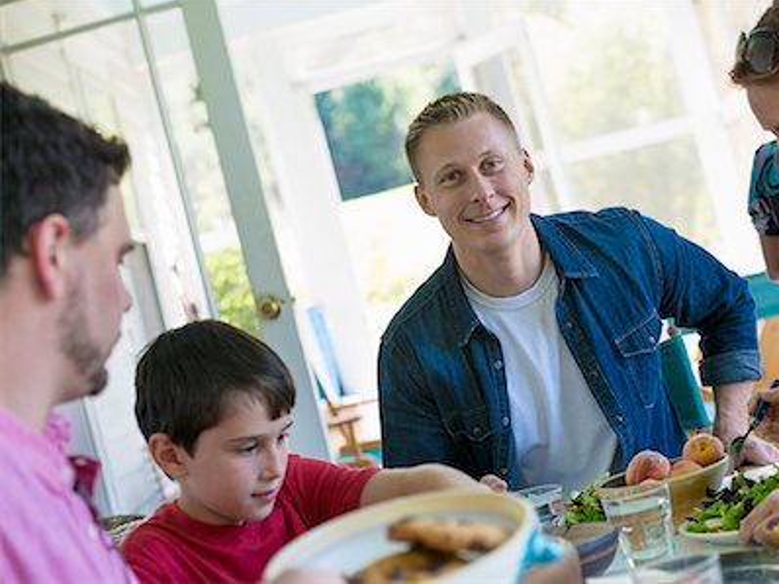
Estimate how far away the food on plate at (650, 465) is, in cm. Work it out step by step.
Edge pixels: (626, 467), (671, 467)
Real span ≈ 6.5 cm
Apparent span = 671 − 626 = 45 px
Focal length ≈ 1230 px
Distance from the camera = focal length × real span ÷ apparent span = 1230 × 6.5 ÷ 45 = 177.7 cm
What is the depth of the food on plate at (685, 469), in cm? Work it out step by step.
Edge pixels: (668, 476), (702, 467)
Real span ≈ 5.1 cm
Apparent span = √((702 − 668)² + (476 − 467)²) = 35 px
Distance from the camera = focal length × real span ÷ apparent span = 1230 × 5.1 ÷ 35 = 179.2 cm
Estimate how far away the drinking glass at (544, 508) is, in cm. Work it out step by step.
Edge pixels: (515, 493), (563, 493)
Real span ≈ 6.8 cm
Apparent span = 563 − 515 = 48 px
Distance from the camera = focal length × real span ÷ apparent span = 1230 × 6.8 ÷ 48 = 174.2 cm
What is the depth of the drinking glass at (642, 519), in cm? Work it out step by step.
Edge pixels: (633, 485), (648, 562)
Real span ≈ 9.8 cm
Apparent span = √((648 − 633)² + (562 − 485)²) = 78 px
Distance from the camera = focal length × real span ÷ apparent span = 1230 × 9.8 ÷ 78 = 154.5 cm
